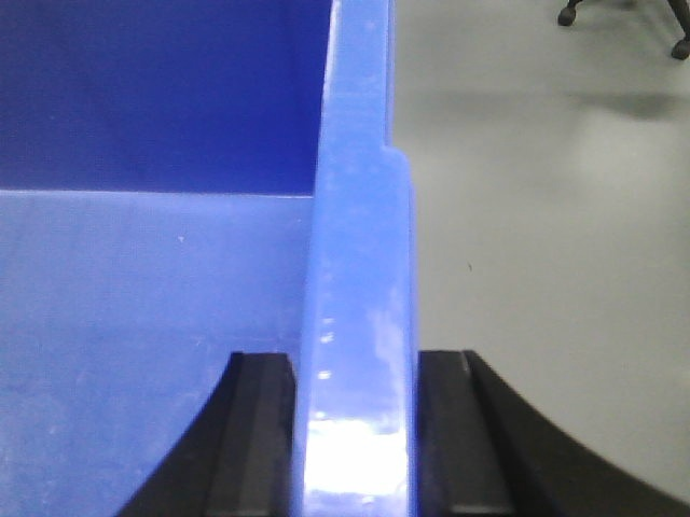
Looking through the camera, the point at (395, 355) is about 108 millimetres away.
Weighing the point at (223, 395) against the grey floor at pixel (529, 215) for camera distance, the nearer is the point at (223, 395).
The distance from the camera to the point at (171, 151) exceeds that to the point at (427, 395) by 173 millimetres.
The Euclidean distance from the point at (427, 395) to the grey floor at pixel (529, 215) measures 1519 millimetres.
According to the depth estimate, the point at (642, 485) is 68 millimetres from the camera.
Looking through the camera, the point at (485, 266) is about 1455 millimetres away.
